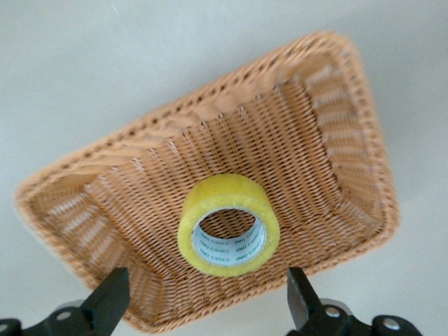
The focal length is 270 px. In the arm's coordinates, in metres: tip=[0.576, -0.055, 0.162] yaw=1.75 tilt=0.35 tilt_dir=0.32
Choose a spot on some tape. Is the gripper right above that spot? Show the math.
Tape: pixel (223, 199)
Spot straight below the gripper: (209, 166)
Error right in the picture ≈ 0.013 m
Error up in the picture ≈ -0.017 m
Picture right, in the arm's axes = (cos(yaw), sin(yaw)) = (cos(1.75), sin(1.75)) = (-0.178, 0.984)
Picture up, in the arm's axes = (-sin(yaw), cos(yaw)) = (-0.984, -0.178)
Move = error right × picture right + error up × picture up = 0.013 × (-0.178, 0.984) + (-0.017) × (-0.984, -0.178) = (0.014, 0.016) m
Goal = tip + move = (0.576, -0.055) + (0.014, 0.016) = (0.590, -0.039) m
Distance to move = √(0.014² + 0.016²) = 0.021 m
Lined up (within 0.02 m)? 0.021 ≥ 0.02, so no
